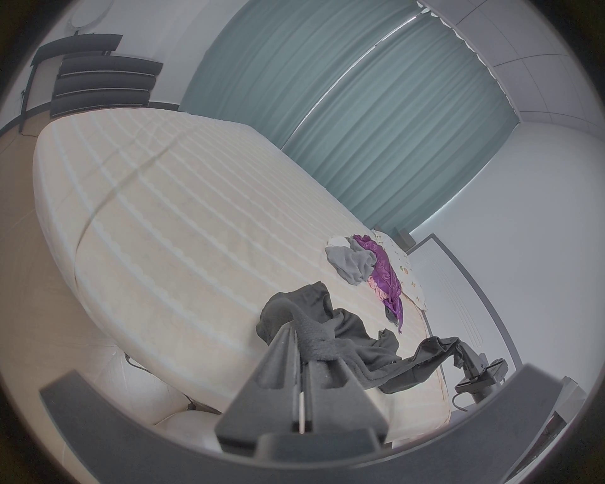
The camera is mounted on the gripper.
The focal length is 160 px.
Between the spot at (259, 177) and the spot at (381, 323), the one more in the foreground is the spot at (381, 323).
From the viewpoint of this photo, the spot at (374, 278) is 27.5 inches away.
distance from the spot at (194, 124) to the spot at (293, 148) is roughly 43.1 inches
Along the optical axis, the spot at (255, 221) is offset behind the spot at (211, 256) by 6.2 inches.
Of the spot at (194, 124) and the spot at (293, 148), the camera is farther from the spot at (293, 148).
